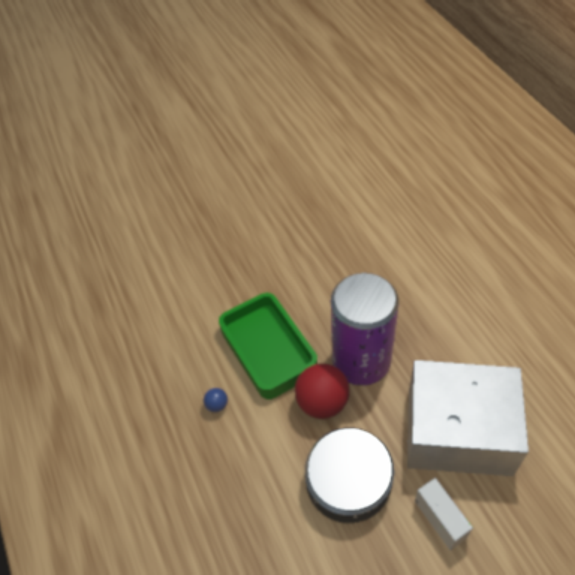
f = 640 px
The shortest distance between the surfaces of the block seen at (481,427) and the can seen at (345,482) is 1.7cm.
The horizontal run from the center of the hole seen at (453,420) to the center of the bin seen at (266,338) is 22.0cm.
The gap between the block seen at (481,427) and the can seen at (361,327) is 2.8cm.
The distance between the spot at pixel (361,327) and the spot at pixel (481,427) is 14.6cm.
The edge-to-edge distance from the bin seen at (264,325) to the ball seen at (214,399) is 3.0cm.
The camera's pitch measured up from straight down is 36 degrees.
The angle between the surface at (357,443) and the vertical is 90 degrees.
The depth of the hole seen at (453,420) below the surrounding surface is 0.6cm.
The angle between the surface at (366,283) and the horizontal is 0 degrees.
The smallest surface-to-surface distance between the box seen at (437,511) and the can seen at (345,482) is 2.4cm.
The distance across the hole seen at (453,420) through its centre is 1.3cm.
